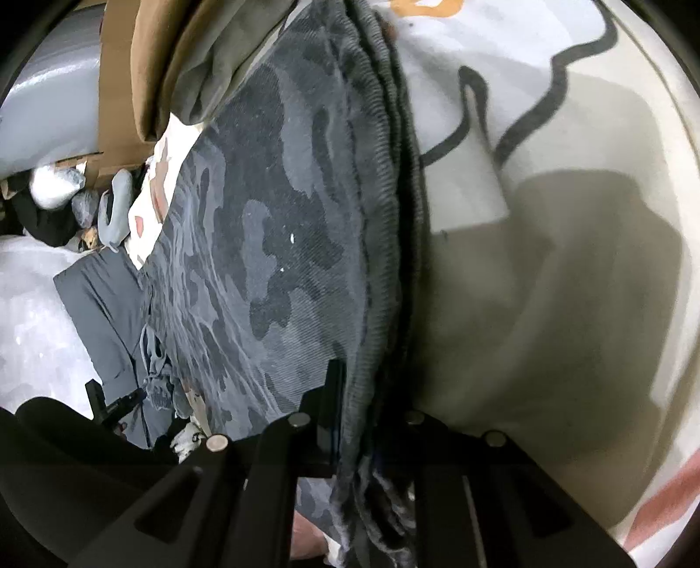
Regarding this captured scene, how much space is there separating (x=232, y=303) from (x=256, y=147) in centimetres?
10.0

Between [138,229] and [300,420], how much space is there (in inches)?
35.08

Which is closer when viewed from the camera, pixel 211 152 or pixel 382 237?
pixel 382 237

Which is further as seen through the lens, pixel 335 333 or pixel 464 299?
pixel 335 333

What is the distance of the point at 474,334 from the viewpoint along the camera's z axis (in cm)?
7.3

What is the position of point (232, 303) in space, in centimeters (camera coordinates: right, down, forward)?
(-7.7, 0.4, 16.4)

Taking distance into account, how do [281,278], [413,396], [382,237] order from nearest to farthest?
[382,237] < [413,396] < [281,278]

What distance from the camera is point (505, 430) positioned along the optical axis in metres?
0.07

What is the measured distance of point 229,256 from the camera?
149 millimetres

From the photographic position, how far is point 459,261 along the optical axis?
6.7cm

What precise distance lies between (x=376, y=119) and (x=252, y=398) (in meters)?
0.21

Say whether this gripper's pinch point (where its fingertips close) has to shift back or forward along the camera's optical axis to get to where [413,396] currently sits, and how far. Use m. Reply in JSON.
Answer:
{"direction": "back", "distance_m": 0.038}

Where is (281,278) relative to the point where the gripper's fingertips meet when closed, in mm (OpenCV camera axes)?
(-32, -45, -10)

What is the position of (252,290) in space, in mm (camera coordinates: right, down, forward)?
(-53, -3, 139)

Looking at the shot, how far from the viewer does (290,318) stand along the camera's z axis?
0.403 feet

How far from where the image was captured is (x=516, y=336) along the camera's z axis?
59 mm

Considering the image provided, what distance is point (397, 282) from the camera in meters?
0.07

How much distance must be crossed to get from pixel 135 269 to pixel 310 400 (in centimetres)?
105.9

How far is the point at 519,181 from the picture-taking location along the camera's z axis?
4.9 centimetres

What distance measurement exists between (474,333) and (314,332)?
0.217 feet

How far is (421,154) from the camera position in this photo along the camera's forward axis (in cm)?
6.3

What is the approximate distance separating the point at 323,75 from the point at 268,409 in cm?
19.7

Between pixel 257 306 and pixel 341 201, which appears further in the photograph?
pixel 257 306

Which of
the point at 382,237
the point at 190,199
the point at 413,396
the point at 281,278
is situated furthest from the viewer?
the point at 190,199

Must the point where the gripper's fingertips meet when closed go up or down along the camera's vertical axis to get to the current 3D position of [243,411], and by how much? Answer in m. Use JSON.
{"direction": "down", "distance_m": 0.072}

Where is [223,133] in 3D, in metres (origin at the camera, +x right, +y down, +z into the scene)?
(-0.073, -0.093, 0.120)

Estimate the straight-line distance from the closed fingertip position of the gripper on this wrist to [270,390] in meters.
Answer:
0.07
